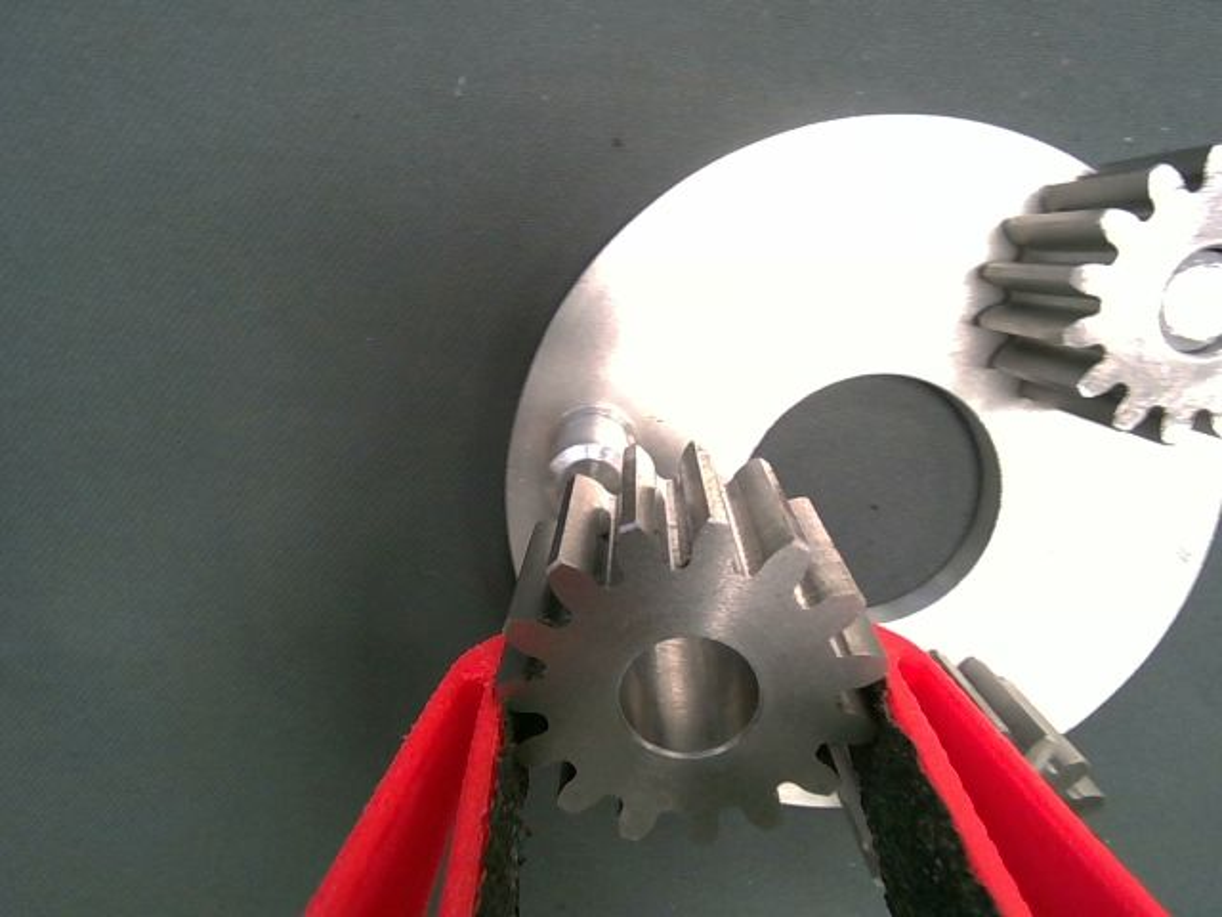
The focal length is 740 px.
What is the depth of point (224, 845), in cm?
16.7
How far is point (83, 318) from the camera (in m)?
0.134
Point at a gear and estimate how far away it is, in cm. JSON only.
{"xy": [690, 610], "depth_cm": 7.5}
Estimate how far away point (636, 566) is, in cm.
7.4
